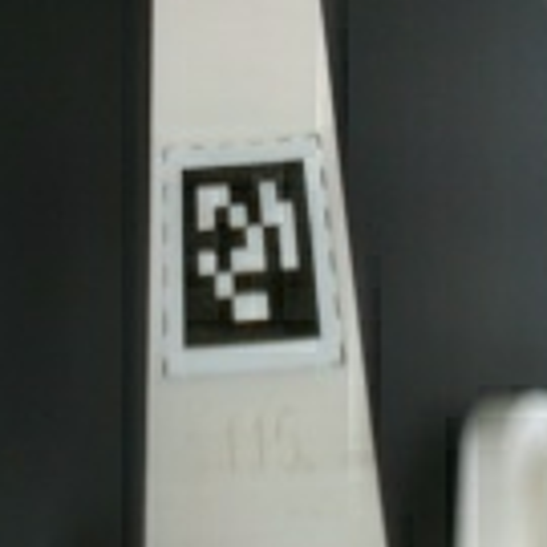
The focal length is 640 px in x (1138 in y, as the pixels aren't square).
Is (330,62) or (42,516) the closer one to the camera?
(42,516)

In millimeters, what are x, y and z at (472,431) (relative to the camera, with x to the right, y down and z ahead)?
(75, 34, 249)

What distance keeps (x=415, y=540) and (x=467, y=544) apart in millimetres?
20

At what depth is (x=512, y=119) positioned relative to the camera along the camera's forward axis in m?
0.26

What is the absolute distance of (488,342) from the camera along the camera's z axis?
25.3 centimetres

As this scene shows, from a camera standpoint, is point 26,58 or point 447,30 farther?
point 447,30

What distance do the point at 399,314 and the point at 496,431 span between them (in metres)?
0.04

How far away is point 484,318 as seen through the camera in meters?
0.25

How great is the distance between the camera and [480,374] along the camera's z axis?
252 mm

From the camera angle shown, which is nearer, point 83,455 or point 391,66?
point 83,455

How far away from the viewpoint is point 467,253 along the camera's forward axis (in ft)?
0.83

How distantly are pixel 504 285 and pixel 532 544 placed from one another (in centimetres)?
5.6

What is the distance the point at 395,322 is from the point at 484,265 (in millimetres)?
37

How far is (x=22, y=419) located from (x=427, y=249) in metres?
0.16

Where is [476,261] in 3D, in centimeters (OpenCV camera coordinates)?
(7.8, -0.2, 25.5)

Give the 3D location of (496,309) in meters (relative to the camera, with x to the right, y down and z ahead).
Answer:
(0.085, 0.008, 0.254)

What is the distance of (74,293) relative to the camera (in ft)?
0.77

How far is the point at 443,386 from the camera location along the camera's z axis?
249 mm

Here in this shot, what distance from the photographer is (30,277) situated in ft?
0.76

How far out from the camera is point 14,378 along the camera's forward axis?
0.23m

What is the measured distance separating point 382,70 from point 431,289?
5.1 centimetres
